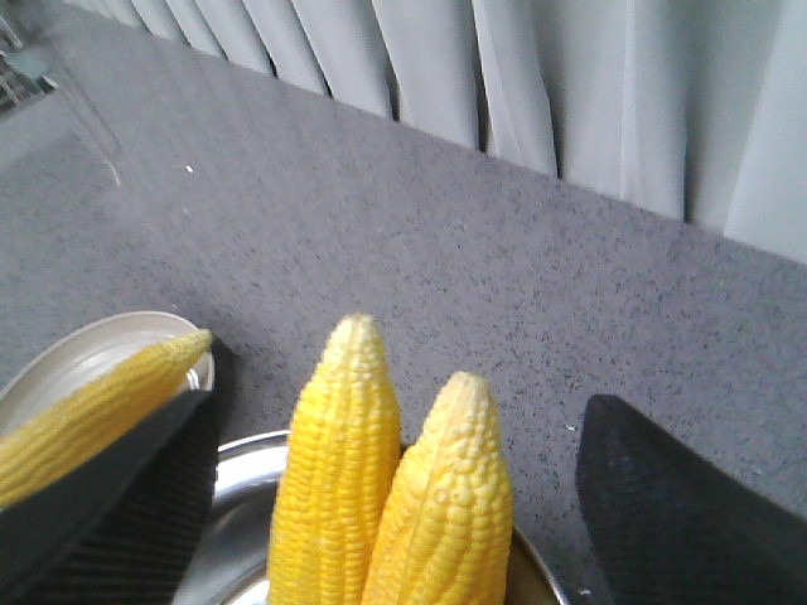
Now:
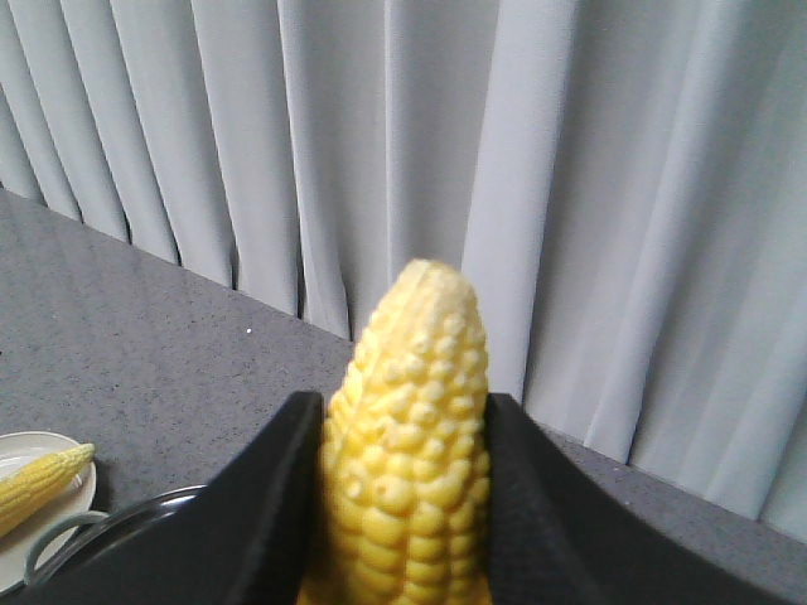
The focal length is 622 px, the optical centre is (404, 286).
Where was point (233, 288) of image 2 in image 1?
[394, 117]
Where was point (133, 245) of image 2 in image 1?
[278, 78]
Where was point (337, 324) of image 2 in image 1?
[537, 153]
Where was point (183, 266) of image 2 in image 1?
[333, 96]
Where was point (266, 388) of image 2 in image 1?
[436, 251]
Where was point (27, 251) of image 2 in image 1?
[168, 97]
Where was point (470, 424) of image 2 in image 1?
moved
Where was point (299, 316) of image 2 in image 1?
[482, 149]
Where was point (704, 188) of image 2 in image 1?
out of view
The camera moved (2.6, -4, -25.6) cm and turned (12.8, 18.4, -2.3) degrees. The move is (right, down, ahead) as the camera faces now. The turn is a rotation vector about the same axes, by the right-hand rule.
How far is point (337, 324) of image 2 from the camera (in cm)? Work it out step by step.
Match in image 1: (537, 153)
Lens distortion: small
Corrected for the turn = (537, 153) rotated by (-12.8, -18.4, 2.3) degrees = (336, 297)
Parallax in y = 297 − 324 = -27 px
Pixels from centre = 297 − 286 = 11 px
Depth = (focal length × move down − pixels from centre × move ahead) / parallax = (622 × (-4) − 11 × (-25.6)) / (-27) = (-2488 − (-281.6)) / (-27) = -2206.4 / (-27) = 81.7 cm
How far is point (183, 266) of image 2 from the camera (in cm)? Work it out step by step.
Match in image 1: (333, 96)
Lens distortion: small
Corrected for the turn = (333, 96) rotated by (-12.8, -18.4, 2.3) degrees = (128, 224)
Parallax in x = 128 − 183 = -55 px
Pixels from centre = 128 − 404 = -276 px
Depth = (focal length × move right − pixels from centre × move ahead) / parallax = (622 × 2.6 − (-276) × (-25.6)) / (-55) = (1617.2 − 7065.6) / (-55) = -5448.4 / (-55) = 99.1 cm
